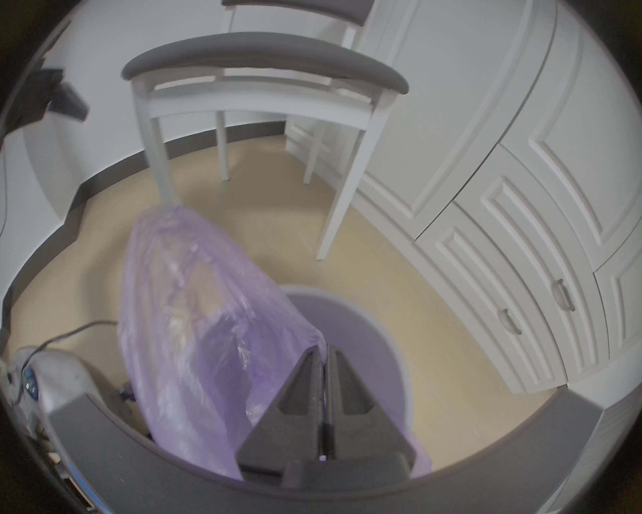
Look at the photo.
Estimate how far the spot at pixel 240,143 lies from the spot at pixel 198,145 in the physical scene.
about 231 millimetres
between the spot at pixel 240,143 and the spot at pixel 445,257 which is further from camera
the spot at pixel 240,143
how far is it the spot at pixel 254,220 to the spot at pixel 353,344
about 462 millimetres
Let me know the depth of the spot at pixel 353,344.
about 209 millimetres
Along the viewing direction, how far away is the spot at pixel 254,220?
about 522 millimetres
Calculate the distance from the spot at pixel 445,257 to the spot at pixel 389,316.
about 248 millimetres
